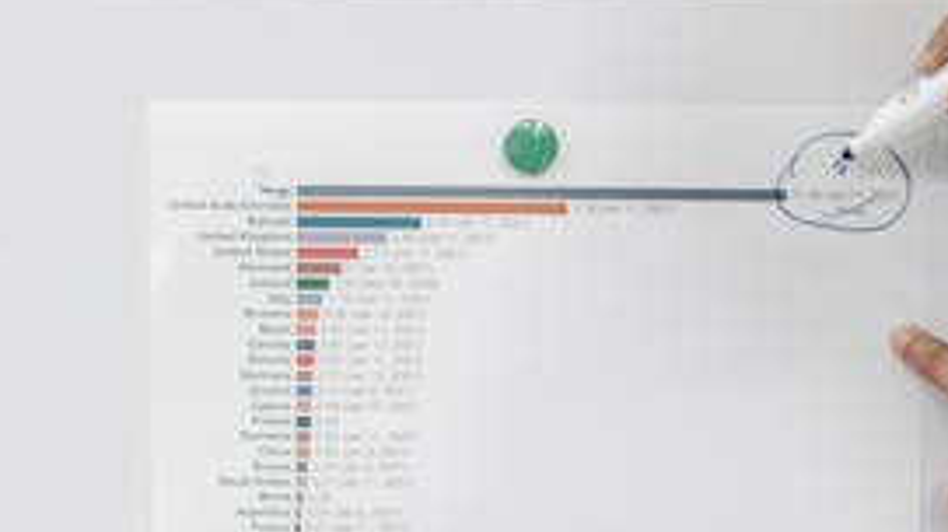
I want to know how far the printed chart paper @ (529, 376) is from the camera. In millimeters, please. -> 706 millimetres
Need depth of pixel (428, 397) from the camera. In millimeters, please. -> 707 millimetres
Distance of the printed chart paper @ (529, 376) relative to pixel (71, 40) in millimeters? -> 217 millimetres
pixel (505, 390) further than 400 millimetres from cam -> Yes
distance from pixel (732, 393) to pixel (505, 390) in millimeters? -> 87 millimetres
